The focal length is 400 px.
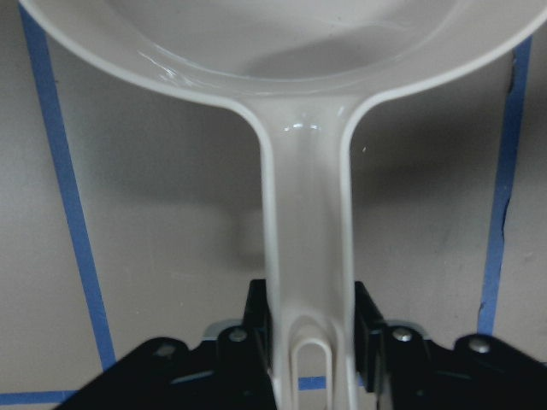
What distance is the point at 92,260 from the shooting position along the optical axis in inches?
9.08

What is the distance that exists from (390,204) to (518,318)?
0.379 ft

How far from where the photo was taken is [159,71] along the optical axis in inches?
6.92

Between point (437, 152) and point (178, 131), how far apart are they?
138 mm

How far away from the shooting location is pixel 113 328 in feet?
0.80

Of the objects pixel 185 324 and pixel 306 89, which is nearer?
pixel 306 89

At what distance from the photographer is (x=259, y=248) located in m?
0.23

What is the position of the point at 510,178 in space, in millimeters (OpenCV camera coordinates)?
(127, -14, 220)

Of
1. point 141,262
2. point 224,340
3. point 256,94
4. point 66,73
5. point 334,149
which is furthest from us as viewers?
point 141,262

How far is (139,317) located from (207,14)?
17.5cm

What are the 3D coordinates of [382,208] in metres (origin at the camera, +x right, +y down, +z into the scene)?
(0.057, 0.003, 0.224)

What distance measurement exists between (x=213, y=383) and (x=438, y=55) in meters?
0.15

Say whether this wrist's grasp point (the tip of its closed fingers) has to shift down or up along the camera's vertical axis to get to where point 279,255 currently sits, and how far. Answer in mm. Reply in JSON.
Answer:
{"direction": "up", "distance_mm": 19}

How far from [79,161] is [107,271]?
0.07 meters

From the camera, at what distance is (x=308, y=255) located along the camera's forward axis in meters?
0.15

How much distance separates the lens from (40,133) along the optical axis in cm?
20.7

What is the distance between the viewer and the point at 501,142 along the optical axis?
0.21 m

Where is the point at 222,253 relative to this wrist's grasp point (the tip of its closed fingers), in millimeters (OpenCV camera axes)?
(-45, -10, 72)

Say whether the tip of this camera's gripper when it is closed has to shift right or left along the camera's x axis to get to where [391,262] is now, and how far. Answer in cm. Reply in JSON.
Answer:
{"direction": "right", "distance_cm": 5.4}

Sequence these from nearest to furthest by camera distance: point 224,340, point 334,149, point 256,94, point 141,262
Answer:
point 224,340
point 334,149
point 256,94
point 141,262

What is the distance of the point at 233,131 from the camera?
0.688 ft

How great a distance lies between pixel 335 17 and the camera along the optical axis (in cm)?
18.6

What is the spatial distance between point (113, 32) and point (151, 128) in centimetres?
5.0

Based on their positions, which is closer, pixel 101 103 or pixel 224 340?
pixel 224 340

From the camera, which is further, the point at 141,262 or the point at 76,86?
the point at 141,262

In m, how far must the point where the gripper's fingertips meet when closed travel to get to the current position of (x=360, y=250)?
0.08

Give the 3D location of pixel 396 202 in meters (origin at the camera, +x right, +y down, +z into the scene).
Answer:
(0.065, -0.001, 0.223)
